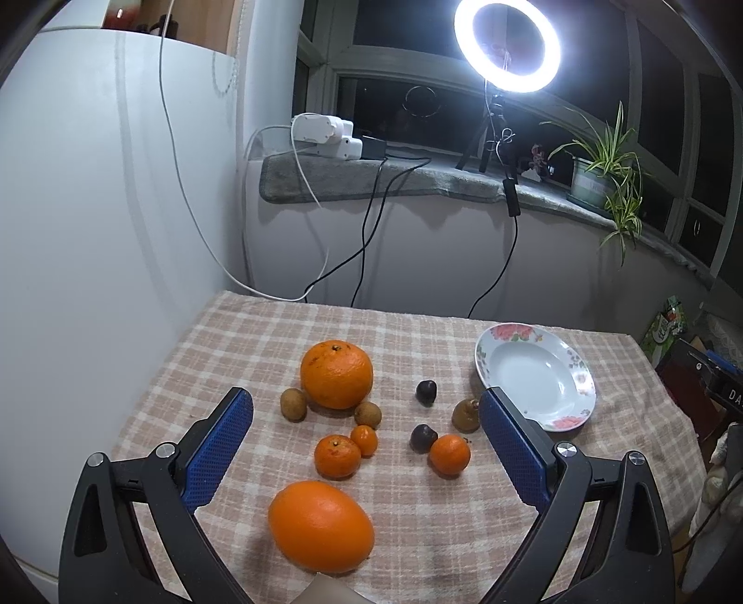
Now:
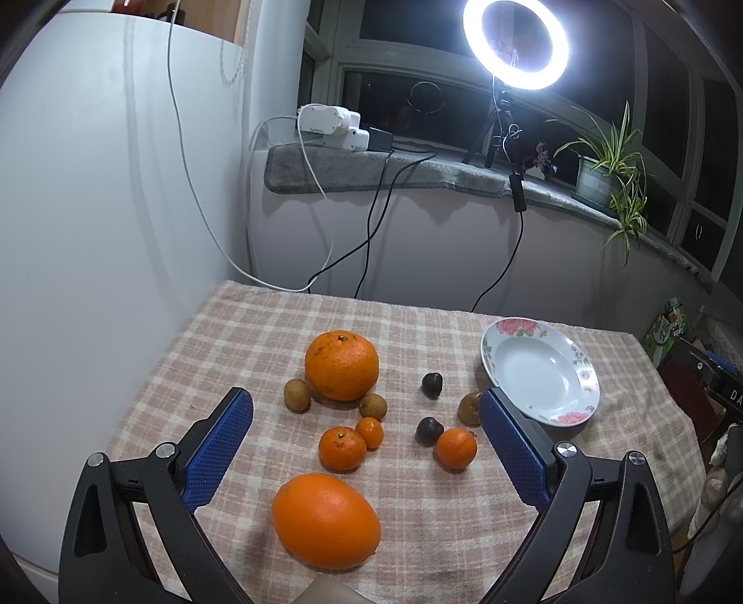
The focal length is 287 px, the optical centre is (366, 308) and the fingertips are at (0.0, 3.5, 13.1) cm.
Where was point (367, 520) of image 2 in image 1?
[361, 526]
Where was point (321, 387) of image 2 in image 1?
[317, 395]
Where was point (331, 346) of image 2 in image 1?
[325, 356]
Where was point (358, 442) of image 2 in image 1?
[353, 449]
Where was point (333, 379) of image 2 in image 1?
[328, 388]
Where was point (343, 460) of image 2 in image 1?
[338, 467]
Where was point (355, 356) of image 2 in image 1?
[349, 365]
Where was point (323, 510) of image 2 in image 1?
[318, 516]
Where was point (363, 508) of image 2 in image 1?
[357, 514]
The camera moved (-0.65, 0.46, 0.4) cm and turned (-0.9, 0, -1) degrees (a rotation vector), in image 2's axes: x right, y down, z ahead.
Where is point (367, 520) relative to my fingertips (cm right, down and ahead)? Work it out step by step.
In image 1: (361, 526)
Lens distortion: too large to triangulate
Depth ≈ 14.3 cm
Right of the camera ≈ 0.1 cm
Down from the camera ≈ 13.2 cm
Offset = (right, down, depth) - fingertips = (0.1, 13.2, 14.3) - (0.0, 3.5, 13.1) = (0.1, 9.7, 1.2) cm
If I closed now, would that point be between the fingertips? no
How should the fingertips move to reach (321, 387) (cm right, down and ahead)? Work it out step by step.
In image 1: (317, 395)
Lens distortion: small
Corrected for the turn = (317, 395) rotated by (0.9, 0, 1) degrees = (316, 389)
Parallax in x = 316 - 321 = -5 px, too small to triangulate
Depth ≈ 25.5 cm
Right of the camera ≈ -4.1 cm
Down from the camera ≈ 7.2 cm
Offset = (right, down, depth) - fingertips = (-4.1, 7.2, 25.5) - (0.0, 3.5, 13.1) = (-4.1, 3.7, 12.4) cm
If I closed now, would that point be between the fingertips? no
